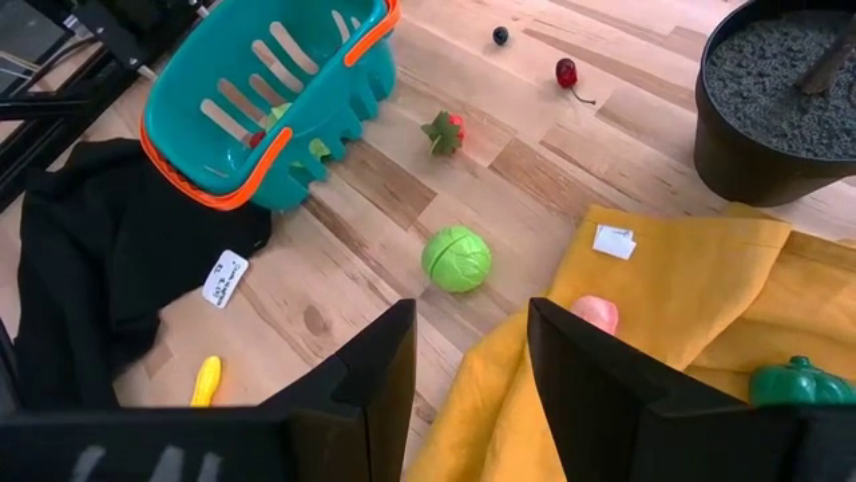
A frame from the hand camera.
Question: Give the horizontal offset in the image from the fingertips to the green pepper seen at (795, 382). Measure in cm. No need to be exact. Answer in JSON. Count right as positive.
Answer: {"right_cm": 19}

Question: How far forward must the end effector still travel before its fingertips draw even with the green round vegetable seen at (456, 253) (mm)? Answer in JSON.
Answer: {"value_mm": 199}

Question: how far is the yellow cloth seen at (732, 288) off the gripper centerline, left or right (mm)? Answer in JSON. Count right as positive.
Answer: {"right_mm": 172}

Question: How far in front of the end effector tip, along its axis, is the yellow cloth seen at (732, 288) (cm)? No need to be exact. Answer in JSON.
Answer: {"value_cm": 14}

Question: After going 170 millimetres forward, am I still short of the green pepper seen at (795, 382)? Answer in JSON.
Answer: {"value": false}

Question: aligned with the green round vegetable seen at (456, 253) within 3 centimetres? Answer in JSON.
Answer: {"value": false}

